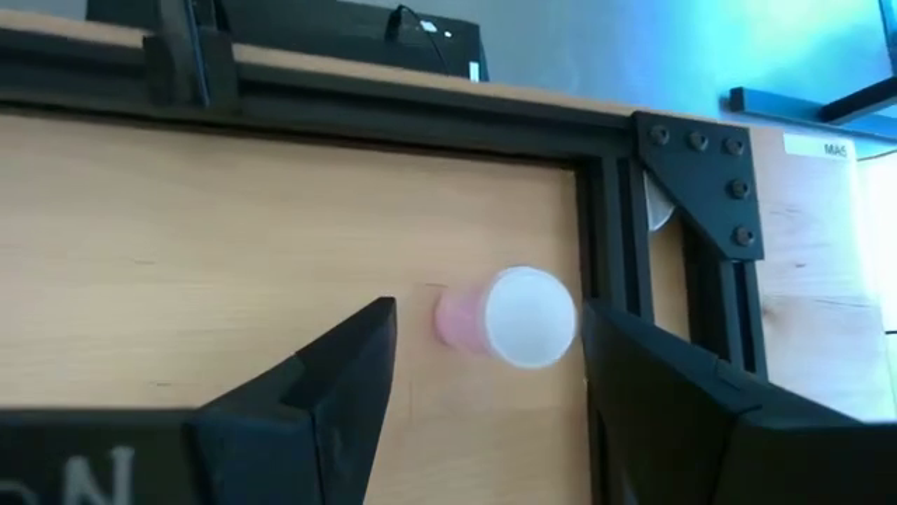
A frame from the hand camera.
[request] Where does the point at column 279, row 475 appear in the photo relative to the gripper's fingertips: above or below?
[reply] Below
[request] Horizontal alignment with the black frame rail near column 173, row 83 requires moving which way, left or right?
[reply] left
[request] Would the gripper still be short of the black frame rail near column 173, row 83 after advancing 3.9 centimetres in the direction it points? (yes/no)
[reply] Yes
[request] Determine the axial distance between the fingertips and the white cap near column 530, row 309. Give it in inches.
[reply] 0.6
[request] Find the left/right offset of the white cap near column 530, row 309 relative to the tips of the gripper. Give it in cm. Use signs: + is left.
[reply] -1.2
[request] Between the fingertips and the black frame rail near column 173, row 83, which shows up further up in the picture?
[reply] The black frame rail near column 173, row 83
